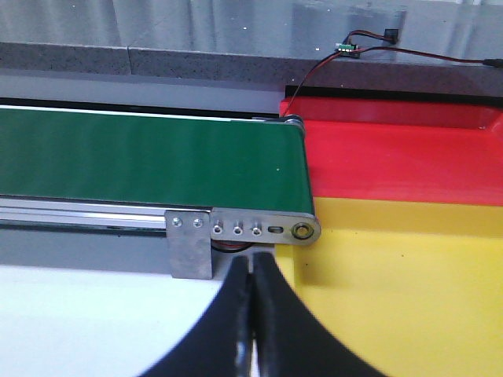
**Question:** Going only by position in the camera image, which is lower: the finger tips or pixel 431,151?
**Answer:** the finger tips

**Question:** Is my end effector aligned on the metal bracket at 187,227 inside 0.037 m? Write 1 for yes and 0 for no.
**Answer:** 0

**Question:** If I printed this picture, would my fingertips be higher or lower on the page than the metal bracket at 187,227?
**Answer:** lower

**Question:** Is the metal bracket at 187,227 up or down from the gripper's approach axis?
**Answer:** down

